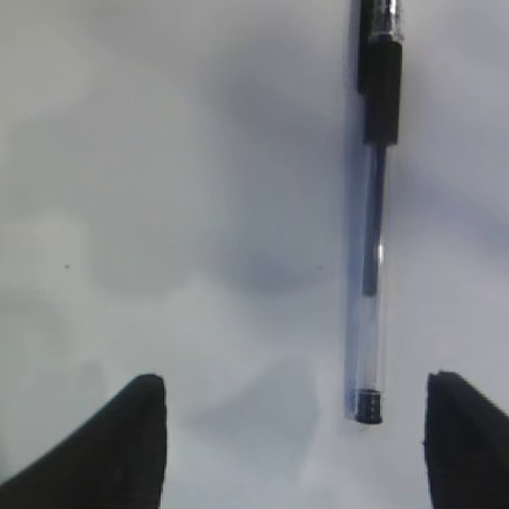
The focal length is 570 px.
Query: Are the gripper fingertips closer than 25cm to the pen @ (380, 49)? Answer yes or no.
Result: Yes.
